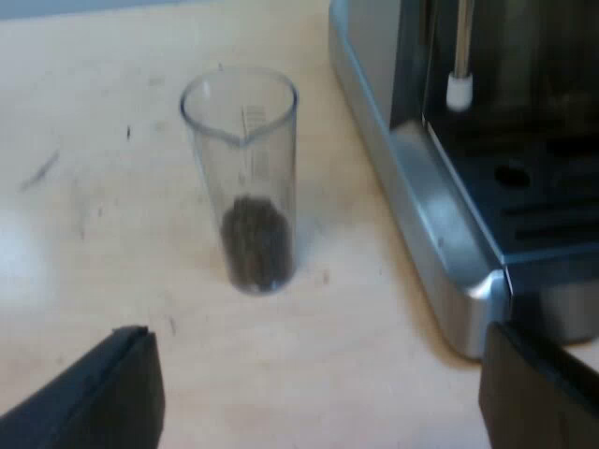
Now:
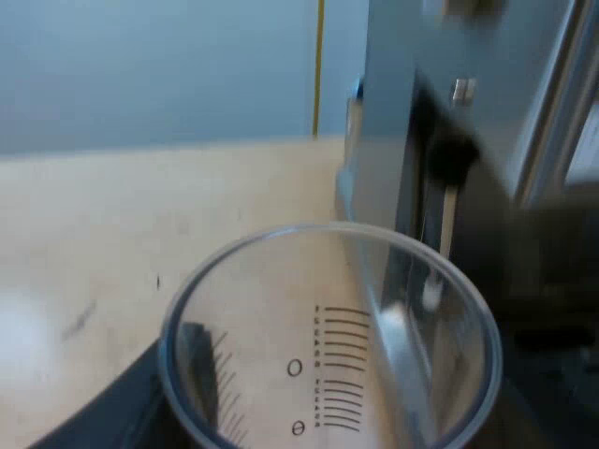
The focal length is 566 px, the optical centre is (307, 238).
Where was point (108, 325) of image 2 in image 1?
[72, 176]
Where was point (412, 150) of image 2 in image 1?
out of view
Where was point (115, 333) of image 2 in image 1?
[81, 183]
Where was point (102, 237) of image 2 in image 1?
[64, 91]
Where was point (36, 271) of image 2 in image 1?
out of view
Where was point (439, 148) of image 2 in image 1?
out of view
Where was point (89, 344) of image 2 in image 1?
[51, 195]
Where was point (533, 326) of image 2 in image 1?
[565, 136]
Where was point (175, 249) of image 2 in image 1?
[147, 100]
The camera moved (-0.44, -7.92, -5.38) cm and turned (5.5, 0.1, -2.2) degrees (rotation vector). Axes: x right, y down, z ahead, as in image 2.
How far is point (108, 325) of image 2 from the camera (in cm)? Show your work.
Match in image 1: (72, 176)
Lens distortion: small
With the camera's turn undone = (72, 176) rotated by (-5.5, -0.1, 2.2) degrees = (74, 222)
Shift in y = 222 - 325 = -103 px
Pixels from centre = 222 - 238 = -16 px
Depth = (focal length × move down - pixels from centre × move ahead) / shift = (566 × (-7.92) - (-16) × (-5.38)) / (-103) = (-4482.72 - 86.08) / (-103) = -4568.8 / (-103) = 44.4 cm
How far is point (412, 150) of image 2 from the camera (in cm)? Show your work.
Match in image 1: out of view, so can't triangulate
Estimated depth ≈ 32.1 cm
